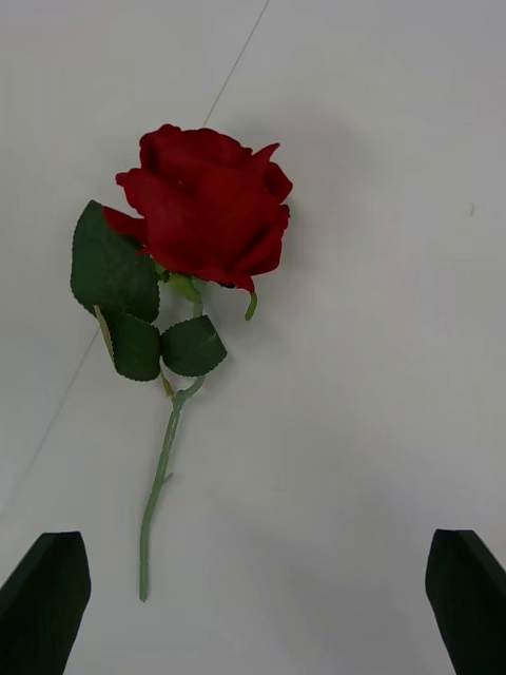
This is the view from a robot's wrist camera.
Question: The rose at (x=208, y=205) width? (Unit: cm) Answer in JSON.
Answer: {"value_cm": 7.5}

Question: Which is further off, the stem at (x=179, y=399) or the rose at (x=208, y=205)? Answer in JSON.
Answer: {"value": "stem"}

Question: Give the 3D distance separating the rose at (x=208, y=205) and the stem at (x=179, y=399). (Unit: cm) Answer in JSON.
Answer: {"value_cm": 12.3}

